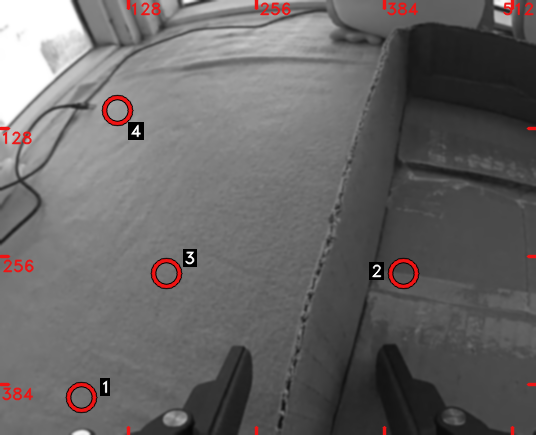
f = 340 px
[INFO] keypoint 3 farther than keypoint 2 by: 3.4 centimeters
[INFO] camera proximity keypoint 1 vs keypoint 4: keypoint 1
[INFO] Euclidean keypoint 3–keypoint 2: 12.1 centimeters
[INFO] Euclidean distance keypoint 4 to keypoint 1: 28.1 centimeters
